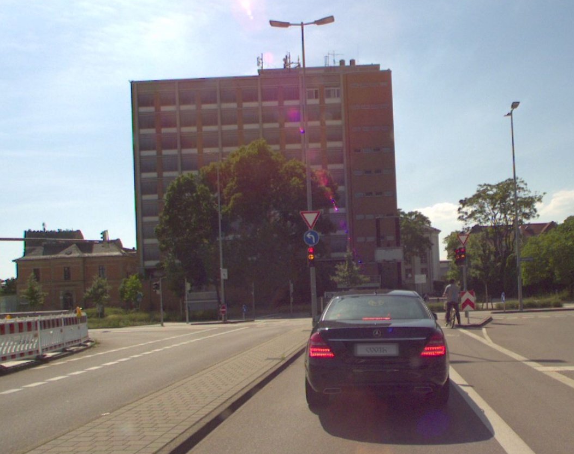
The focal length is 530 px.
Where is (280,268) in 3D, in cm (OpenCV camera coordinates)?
(-42, 465, 5963)

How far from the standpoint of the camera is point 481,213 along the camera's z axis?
7377 cm

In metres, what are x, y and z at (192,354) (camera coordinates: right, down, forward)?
(-2.40, 3.32, 14.15)

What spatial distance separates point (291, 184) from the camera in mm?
61228

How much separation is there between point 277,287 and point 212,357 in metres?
52.5

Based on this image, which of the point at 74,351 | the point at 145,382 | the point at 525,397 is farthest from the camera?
the point at 74,351

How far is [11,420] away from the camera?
7.31m

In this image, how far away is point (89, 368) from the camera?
42.2 ft

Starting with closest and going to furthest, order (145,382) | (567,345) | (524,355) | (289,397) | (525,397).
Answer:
(525,397)
(289,397)
(145,382)
(524,355)
(567,345)

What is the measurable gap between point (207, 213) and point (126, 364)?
4743cm

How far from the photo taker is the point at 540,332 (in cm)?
1573

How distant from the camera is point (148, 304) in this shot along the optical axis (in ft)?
256

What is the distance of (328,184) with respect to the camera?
227 feet

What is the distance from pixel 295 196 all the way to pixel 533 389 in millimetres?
53424

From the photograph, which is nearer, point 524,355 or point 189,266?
point 524,355

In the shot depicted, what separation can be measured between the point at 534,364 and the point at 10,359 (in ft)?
40.0

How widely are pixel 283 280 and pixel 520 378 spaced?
170 feet

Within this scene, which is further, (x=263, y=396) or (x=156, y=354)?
(x=156, y=354)

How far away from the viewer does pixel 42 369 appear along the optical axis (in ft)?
44.1

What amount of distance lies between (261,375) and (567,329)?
1263 cm

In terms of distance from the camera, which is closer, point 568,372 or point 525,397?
point 525,397

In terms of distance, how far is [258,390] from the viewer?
800cm

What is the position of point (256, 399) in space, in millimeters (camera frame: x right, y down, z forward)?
(-399, 2360, 7287)
